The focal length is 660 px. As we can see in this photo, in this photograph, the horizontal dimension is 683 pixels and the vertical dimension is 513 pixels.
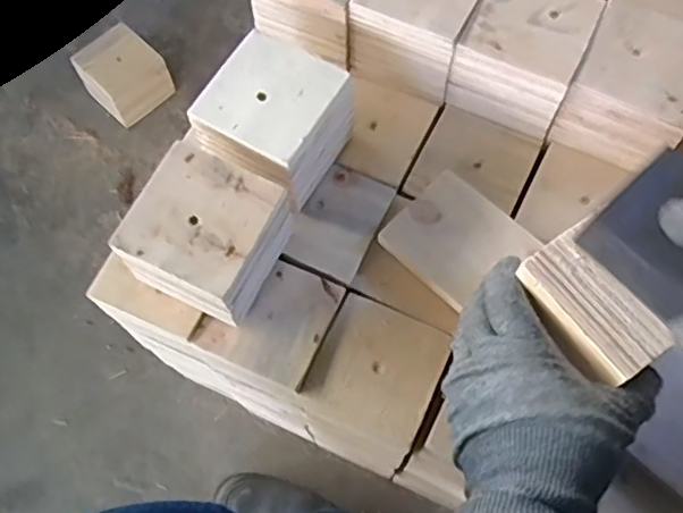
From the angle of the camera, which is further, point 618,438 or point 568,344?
point 568,344

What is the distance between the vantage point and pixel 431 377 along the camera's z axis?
1.610ft

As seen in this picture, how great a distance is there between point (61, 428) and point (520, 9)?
693mm

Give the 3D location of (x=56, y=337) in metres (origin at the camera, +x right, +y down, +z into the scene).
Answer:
(-0.352, 0.100, 0.809)

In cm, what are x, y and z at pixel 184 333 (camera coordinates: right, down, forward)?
(-12.1, 5.9, 50.5)

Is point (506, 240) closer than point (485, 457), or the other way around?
point (485, 457)

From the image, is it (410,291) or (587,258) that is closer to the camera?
(587,258)

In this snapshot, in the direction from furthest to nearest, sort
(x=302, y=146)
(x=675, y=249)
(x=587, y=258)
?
(x=302, y=146), (x=587, y=258), (x=675, y=249)

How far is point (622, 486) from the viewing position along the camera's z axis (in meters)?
0.457

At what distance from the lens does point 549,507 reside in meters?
0.337

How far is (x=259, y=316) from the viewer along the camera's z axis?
51.1 cm

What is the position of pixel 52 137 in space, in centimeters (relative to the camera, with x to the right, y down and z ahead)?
(-42.3, -17.4, 96.1)

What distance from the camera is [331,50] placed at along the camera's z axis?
1.899 ft

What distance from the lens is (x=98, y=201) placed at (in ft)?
3.012

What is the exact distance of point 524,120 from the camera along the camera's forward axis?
0.549 metres

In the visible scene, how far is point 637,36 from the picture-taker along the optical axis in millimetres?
507

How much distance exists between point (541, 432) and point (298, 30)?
392 millimetres

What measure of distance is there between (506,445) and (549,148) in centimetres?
28.8

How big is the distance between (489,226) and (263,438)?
410mm

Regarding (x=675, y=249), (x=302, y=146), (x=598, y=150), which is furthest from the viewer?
(x=598, y=150)

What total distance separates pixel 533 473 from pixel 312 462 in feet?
1.464

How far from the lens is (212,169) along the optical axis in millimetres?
469

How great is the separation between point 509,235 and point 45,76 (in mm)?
790
